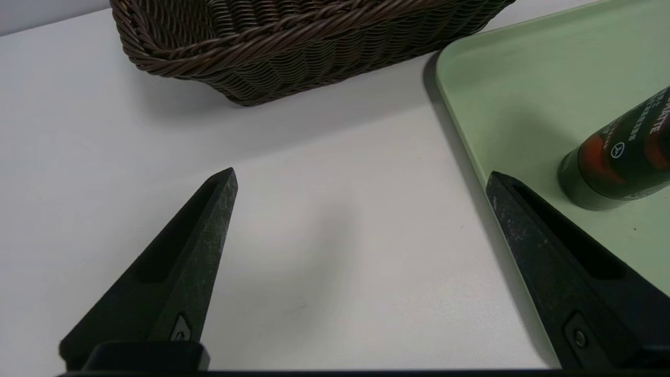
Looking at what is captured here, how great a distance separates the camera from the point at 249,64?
20.5 cm

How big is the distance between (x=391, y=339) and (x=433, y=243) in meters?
0.07

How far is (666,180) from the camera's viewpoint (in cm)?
16.8

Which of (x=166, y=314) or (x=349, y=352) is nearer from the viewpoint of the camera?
(x=166, y=314)

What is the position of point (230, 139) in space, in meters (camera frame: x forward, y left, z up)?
(0.284, 0.088, 0.043)

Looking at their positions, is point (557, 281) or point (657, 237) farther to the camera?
point (657, 237)

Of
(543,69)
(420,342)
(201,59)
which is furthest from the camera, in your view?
(543,69)

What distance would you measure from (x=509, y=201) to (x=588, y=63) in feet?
0.83

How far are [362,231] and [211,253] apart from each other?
15.9 centimetres

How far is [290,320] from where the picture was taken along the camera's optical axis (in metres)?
0.23

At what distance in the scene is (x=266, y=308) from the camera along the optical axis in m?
0.23

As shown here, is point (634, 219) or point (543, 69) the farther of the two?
point (543, 69)

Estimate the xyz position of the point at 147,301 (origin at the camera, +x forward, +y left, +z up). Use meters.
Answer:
(0.069, 0.039, -0.023)

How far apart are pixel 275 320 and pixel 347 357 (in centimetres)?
5.4

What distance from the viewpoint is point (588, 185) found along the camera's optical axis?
0.702 feet

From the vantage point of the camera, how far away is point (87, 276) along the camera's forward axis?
10.02 inches

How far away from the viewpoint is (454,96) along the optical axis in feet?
0.90

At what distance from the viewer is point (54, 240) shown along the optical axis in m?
0.27

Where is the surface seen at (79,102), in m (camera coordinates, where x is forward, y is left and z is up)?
(0.314, 0.240, 0.083)

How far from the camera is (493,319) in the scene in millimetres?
218

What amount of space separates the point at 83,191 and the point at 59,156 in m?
0.05

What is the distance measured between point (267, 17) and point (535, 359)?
339 millimetres

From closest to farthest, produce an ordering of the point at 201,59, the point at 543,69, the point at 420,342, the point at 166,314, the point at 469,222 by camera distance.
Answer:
the point at 166,314, the point at 201,59, the point at 420,342, the point at 469,222, the point at 543,69
